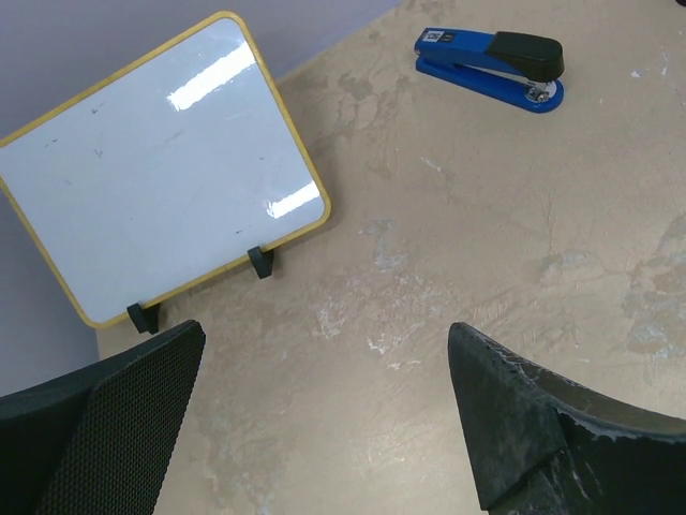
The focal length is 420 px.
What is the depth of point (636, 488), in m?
0.06
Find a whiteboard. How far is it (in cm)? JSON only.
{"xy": [144, 187], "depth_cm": 41.0}
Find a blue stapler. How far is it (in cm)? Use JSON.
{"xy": [456, 56], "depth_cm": 40.1}
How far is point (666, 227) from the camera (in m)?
0.33
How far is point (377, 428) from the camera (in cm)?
35.6
